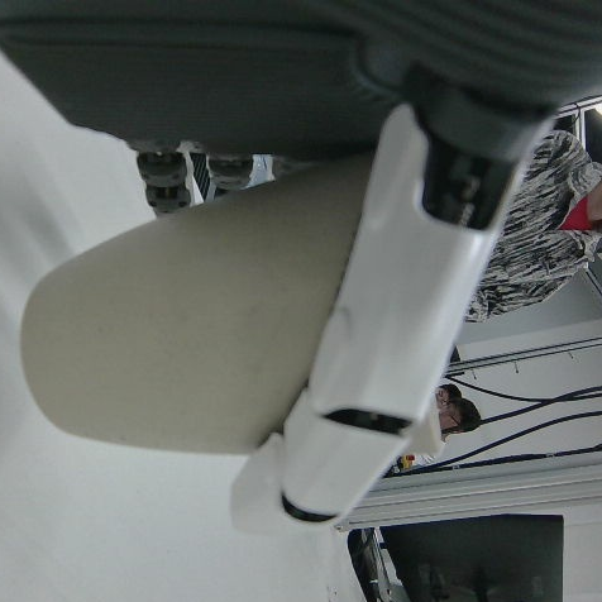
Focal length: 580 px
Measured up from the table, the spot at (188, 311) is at 121 mm.
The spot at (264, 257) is 139 mm above the table.
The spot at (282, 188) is 144 mm above the table.
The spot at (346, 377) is 152 mm above the table.
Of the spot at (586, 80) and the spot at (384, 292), the spot at (586, 80) is higher.
